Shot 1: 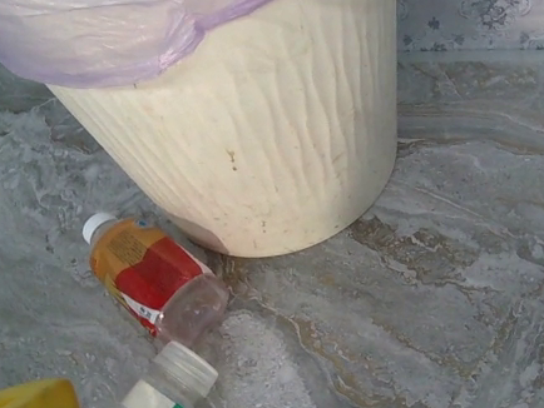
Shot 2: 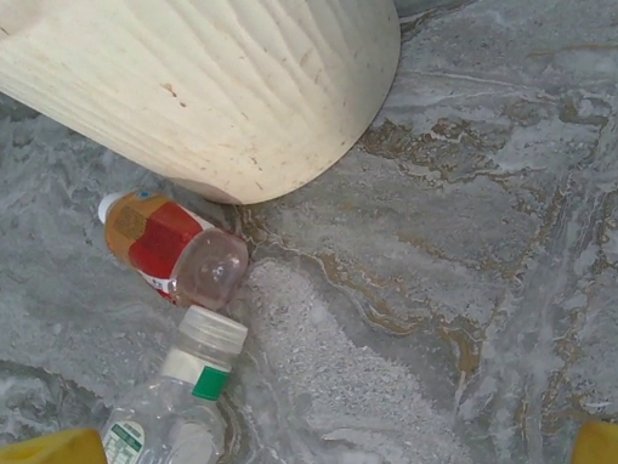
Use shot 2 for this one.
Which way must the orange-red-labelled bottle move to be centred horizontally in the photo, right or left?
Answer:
Right.
